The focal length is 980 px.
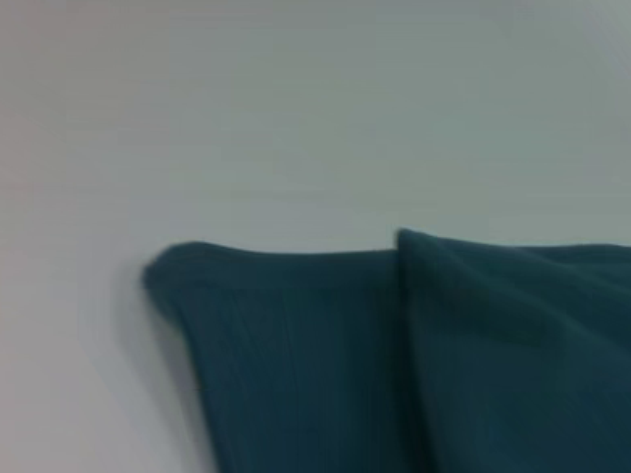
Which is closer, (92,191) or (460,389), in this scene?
(460,389)

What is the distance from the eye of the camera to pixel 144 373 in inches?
11.06

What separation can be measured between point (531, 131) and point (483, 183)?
0.067m

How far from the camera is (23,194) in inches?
13.36

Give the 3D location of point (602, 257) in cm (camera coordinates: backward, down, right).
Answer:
(-38.1, 0.8, 11.3)

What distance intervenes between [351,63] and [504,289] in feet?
0.599

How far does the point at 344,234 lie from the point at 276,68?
130 millimetres

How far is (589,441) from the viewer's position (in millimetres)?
288

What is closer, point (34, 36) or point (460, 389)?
point (460, 389)

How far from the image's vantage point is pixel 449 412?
28.7 cm

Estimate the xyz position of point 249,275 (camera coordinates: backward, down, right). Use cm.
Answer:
(-32.5, 1.3, -2.2)

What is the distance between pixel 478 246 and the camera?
367 millimetres

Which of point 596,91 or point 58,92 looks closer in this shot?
point 58,92

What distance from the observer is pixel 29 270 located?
308 millimetres

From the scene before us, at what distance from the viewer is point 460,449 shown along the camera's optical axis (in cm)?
27.5

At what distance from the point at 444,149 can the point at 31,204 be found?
18.0cm

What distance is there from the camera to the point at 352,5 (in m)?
0.545

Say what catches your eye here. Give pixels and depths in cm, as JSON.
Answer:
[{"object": "blue shirt", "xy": [585, 439], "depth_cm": 28.8}]
